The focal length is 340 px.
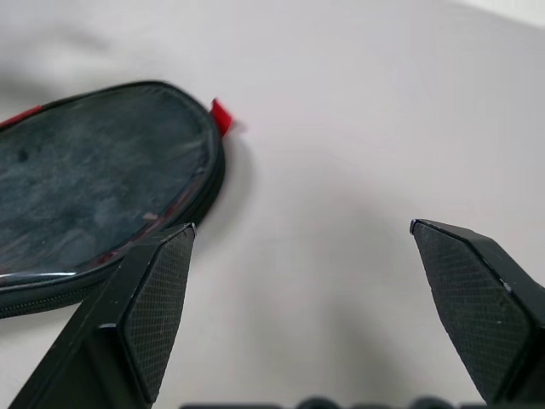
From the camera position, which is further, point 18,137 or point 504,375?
point 18,137

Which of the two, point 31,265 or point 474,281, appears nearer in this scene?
point 474,281

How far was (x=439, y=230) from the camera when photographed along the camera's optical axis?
0.089 m

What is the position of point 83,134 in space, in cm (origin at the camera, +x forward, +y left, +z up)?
(24.9, 13.8, 5.3)

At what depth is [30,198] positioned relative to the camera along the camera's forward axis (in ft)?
0.699

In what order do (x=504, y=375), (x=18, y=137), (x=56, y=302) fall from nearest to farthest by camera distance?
1. (x=504, y=375)
2. (x=56, y=302)
3. (x=18, y=137)

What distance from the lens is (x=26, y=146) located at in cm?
24.2

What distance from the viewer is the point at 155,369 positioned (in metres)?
0.072

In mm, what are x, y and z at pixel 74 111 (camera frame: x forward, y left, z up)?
(265, 154, 75)

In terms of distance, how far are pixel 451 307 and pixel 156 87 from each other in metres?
0.264

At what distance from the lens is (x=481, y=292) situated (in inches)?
2.81

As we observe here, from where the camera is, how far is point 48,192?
0.215 metres

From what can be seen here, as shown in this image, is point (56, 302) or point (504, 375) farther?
point (56, 302)

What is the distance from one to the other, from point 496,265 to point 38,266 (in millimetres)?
206

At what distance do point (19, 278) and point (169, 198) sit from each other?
3.48 inches

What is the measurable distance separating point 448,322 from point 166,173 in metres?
0.182

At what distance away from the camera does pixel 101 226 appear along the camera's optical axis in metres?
0.197

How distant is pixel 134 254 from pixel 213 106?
0.672 feet

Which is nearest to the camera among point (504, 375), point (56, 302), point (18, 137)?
point (504, 375)

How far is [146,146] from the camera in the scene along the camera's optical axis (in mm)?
236

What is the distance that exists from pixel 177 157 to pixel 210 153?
2.3cm

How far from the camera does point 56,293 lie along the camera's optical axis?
6.95 inches

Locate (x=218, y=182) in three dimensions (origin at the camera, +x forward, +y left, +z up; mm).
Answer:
(221, 33, 14)
